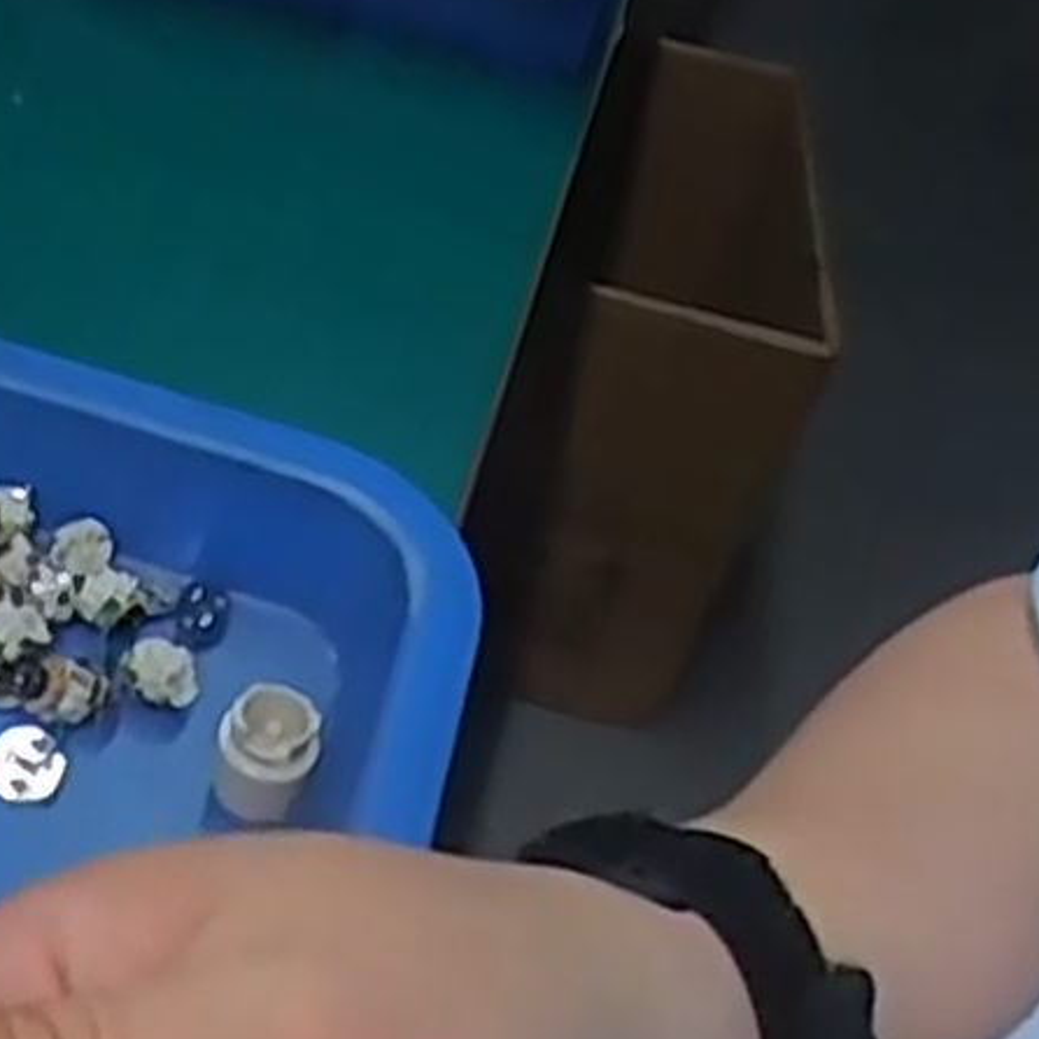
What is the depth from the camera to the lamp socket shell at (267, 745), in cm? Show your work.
Opposite edges: (268, 682), (268, 825)
Physical span across the line of sight ≈ 3.1 cm
Span in pixels = 825 − 682 = 143 px
Focal length ≈ 1680 px
Distance = focal length × physical span / span in pixels = 1680 × 3.1 / 143 = 36.4 cm
